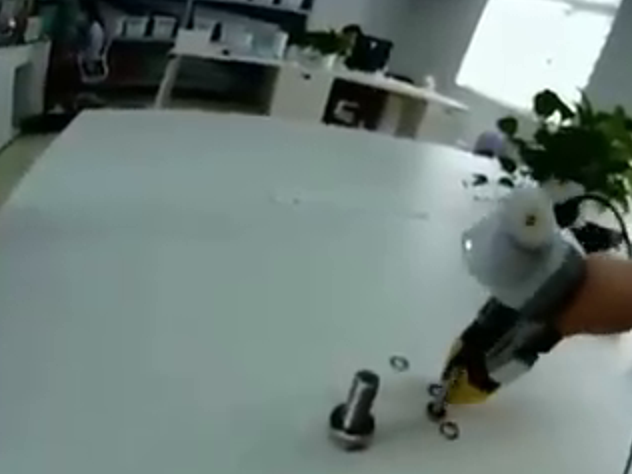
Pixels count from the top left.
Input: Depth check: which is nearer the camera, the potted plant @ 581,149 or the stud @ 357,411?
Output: That would be the stud.
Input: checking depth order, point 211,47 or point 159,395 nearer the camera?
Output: The closer one is point 159,395.
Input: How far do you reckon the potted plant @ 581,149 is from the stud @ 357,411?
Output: Around 0.924 metres, point to point.
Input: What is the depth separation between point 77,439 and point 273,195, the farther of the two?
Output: Something like 0.450 metres.
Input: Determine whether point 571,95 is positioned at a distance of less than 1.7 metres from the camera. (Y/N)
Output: N.
